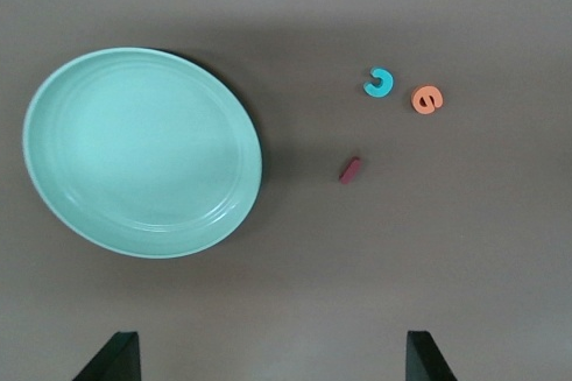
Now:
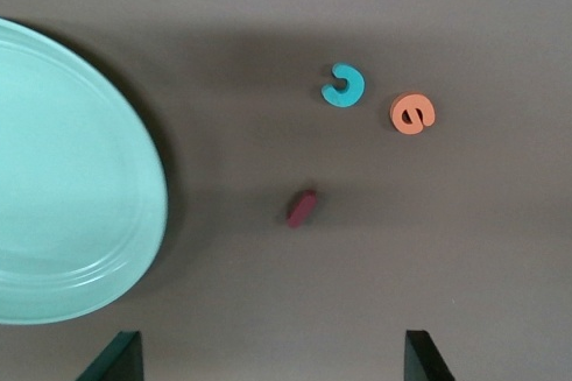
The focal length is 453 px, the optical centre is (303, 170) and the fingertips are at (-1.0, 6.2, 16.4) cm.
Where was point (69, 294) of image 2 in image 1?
[190, 236]
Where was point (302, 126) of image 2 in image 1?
[350, 111]
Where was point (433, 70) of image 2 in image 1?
[440, 67]
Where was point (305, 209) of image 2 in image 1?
[353, 170]
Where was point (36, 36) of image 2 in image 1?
[169, 56]
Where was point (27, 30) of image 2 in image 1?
[163, 53]
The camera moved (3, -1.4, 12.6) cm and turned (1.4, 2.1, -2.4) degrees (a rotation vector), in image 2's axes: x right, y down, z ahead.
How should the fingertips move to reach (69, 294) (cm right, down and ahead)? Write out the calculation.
Same point in image 1: (190, 236)
Lens distortion: small
With the camera's turn undone = (190, 236) rotated by (-1.4, -2.1, 2.4) degrees = (169, 243)
Disparity in x = 169 - 69 = 100 px
Pixels from centre = 169 - 303 = -134 px
Depth = (focal length * move right - pixels from centre * move ahead) / disparity = (453 * 3 - (-134) * 12.6) / 100 = (1359 - (-1688.4)) / 100 = 3047.4 / 100 = 30.5 cm
Right of the camera: about -15.9 cm
Down from the camera: about 8.4 cm
Offset = (right, down, depth) - fingertips = (-15.9, 8.4, 30.5) - (-1.0, 6.2, 16.4) = (-14.9, 2.2, 14.1) cm
Is that point where the fingertips would close? no
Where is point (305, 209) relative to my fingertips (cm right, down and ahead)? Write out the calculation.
Same point in image 1: (353, 170)
Lens distortion: small
With the camera's turn undone = (353, 170) rotated by (-1.4, -2.1, 2.4) degrees = (336, 183)
Disparity in x = 336 - 305 = 31 px
Pixels from centre = 336 - 303 = 33 px
Depth = (focal length * move right - pixels from centre * move ahead) / disparity = (453 * 3 - 33 * 12.6) / 31 = (1359 - 415.8) / 31 = 943.2 / 31 = 30.4 cm
Right of the camera = (x - centre x) * depth / focal length = (305 - 303) * 30.4 / 453 = 0.1 cm
Down from the camera = (y - centre y) * depth / focal length = (209 - 170) * 30.4 / 453 = 2.6 cm
Offset = (right, down, depth) - fingertips = (0.1, 2.6, 30.4) - (-1.0, 6.2, 16.4) = (1.1, -3.6, 14.0) cm
Is that point where the fingertips would close? no
